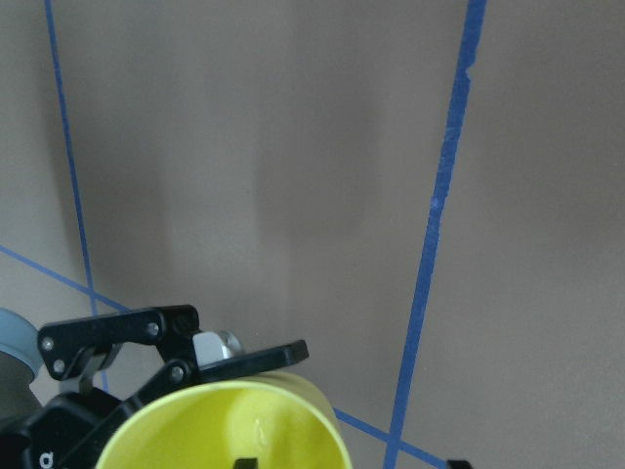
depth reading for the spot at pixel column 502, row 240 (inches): 11
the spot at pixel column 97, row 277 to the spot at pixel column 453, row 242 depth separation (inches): 9
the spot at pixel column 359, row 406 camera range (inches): 15
